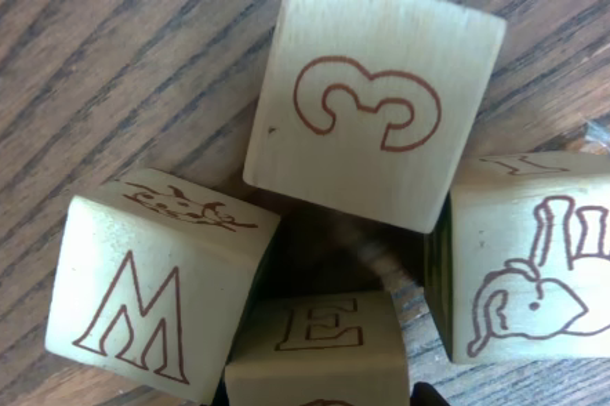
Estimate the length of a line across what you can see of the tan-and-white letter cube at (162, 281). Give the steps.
Real size: about 3.0 cm
Opposite edges: (62, 245), (241, 311)
Size in the image = sqrt((241 - 62)^2 + (311 - 245)^2) = 191 px
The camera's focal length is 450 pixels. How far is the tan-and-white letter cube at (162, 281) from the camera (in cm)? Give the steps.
Distance from the camera = focal length * real size / size in the image = 450 * 3.0 / 191 = 7.1 cm
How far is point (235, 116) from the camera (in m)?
0.091
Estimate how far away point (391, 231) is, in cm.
9.7
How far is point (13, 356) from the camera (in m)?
0.113
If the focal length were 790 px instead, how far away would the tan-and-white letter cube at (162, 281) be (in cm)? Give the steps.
Distance from the camera = focal length * real size / size in the image = 790 * 3.0 / 191 = 12.4 cm
